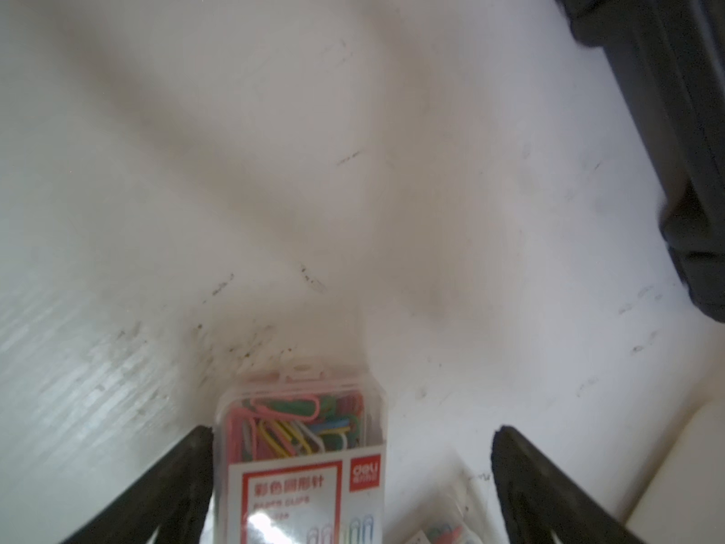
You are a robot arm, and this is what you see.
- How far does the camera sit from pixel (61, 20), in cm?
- The depth is 8.2 cm.
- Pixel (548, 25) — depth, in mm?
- About 137 mm.
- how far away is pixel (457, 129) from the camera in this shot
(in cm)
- Approximately 12.4 cm.
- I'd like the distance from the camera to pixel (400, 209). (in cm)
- The camera is 11.9 cm from pixel (400, 209).
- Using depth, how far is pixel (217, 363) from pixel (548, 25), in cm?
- The distance is about 19.0 cm.
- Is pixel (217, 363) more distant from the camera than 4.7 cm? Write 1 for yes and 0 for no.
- 1
